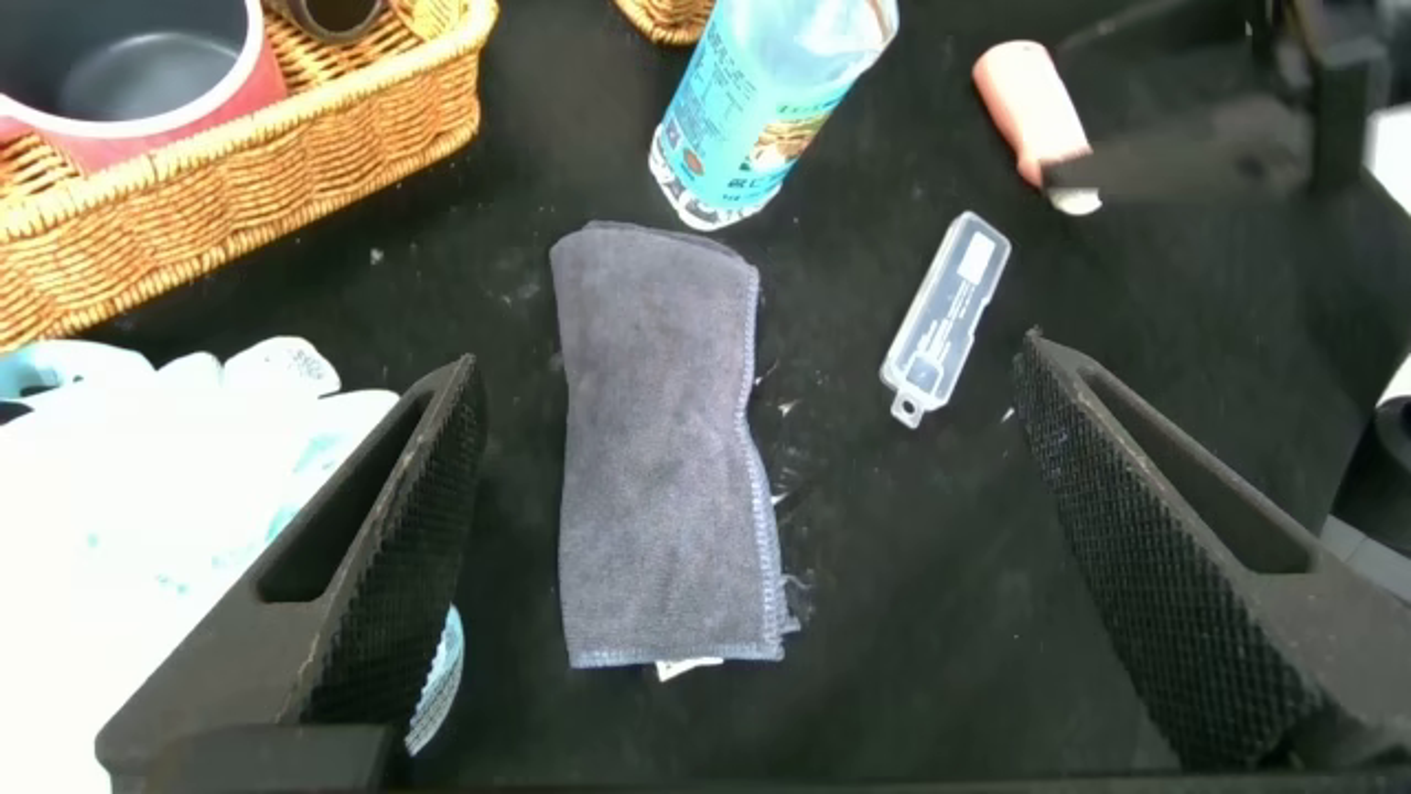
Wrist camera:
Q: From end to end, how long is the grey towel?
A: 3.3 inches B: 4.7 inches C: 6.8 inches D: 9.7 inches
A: C: 6.8 inches
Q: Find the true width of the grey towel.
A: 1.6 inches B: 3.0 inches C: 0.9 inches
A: B: 3.0 inches
